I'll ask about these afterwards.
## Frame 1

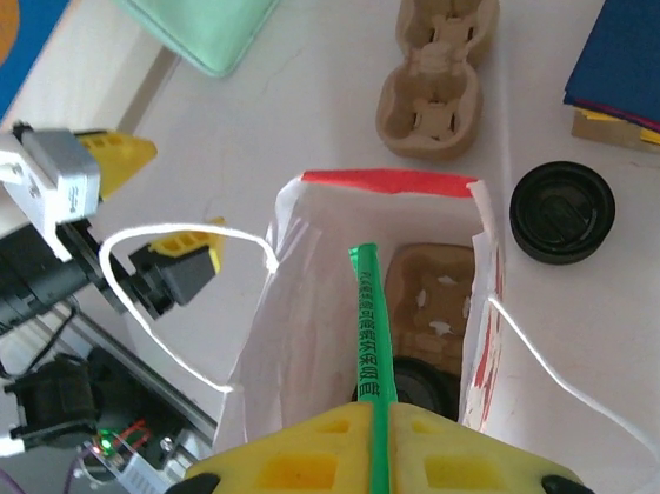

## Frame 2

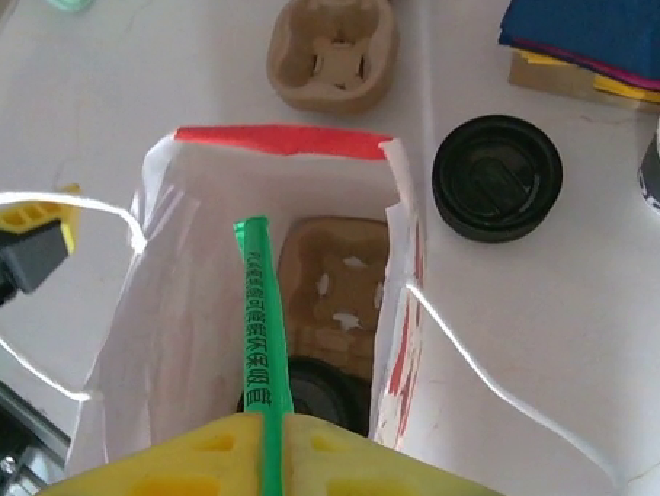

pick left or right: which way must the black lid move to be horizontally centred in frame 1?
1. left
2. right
1. left

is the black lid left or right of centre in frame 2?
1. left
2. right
2. right

